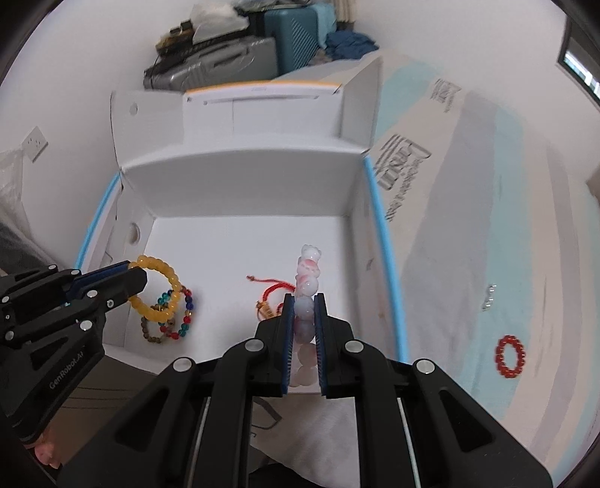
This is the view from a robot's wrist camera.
<question>Between pixel [254, 267] and pixel [306, 192], what's the distance?
A: 126.4cm
B: 57.8cm
C: 26.5cm
D: 12.1cm</question>
<answer>D: 12.1cm</answer>
<question>Between pixel [288, 274] and pixel [246, 287], what's the distance?
A: 9.7cm
B: 5.7cm</question>
<answer>B: 5.7cm</answer>
<question>Between pixel [255, 124] and pixel [334, 106], what's the distance?
A: 3.3cm
B: 5.7cm
C: 16.6cm
D: 9.7cm</question>
<answer>C: 16.6cm</answer>
<question>delta depth pixel [255, 124] vs pixel [314, 256]?
A: 29.5cm
B: 46.5cm
C: 73.3cm
D: 115.4cm</question>
<answer>A: 29.5cm</answer>
<question>Is pixel [334, 106] or pixel [254, 267] the nearer one?
A: pixel [334, 106]
B: pixel [254, 267]</question>
<answer>B: pixel [254, 267]</answer>
<question>Camera-to-pixel [288, 274] range?
A: 29.6cm
B: 56.2cm</question>
<answer>A: 29.6cm</answer>
<question>Find the distance between pixel [306, 192] and the camera.
A: 29.9cm
B: 61.5cm</question>
<answer>A: 29.9cm</answer>
